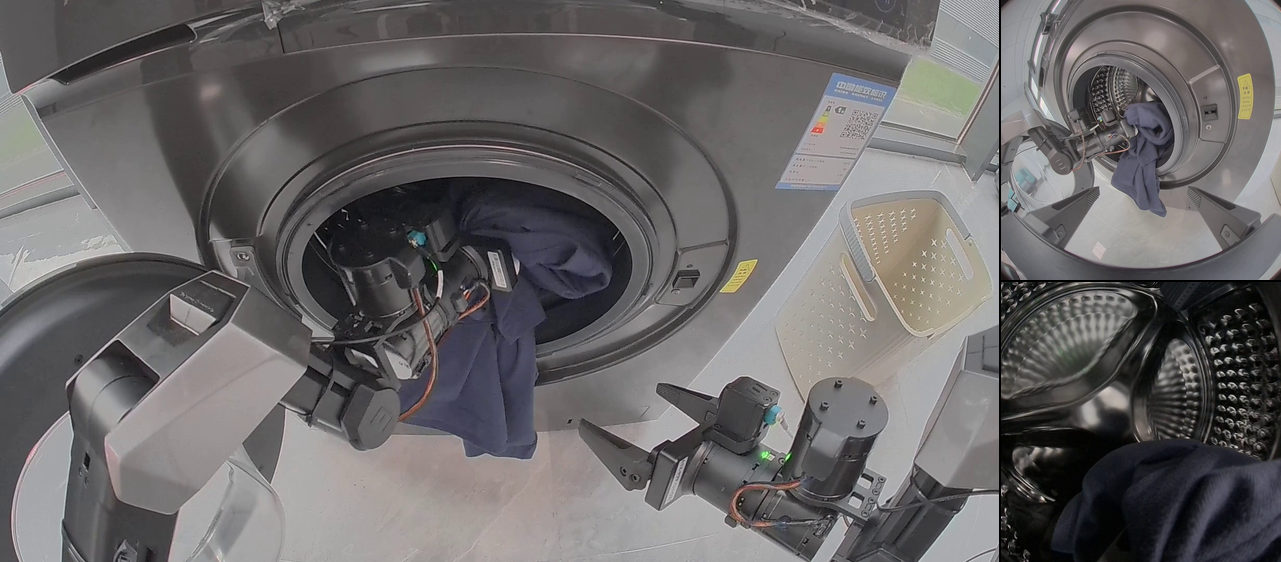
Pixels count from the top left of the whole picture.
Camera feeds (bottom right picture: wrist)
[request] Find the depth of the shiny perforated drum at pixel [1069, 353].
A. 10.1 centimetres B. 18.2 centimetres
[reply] B
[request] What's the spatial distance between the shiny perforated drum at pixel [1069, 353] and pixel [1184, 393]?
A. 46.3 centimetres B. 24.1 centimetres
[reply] B
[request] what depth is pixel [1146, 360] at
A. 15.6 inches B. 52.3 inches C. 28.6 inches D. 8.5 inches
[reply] D
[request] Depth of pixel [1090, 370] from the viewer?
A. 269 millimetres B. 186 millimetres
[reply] B
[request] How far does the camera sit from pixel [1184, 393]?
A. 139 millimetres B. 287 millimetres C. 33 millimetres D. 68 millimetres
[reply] B
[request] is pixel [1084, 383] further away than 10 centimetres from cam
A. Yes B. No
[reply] A
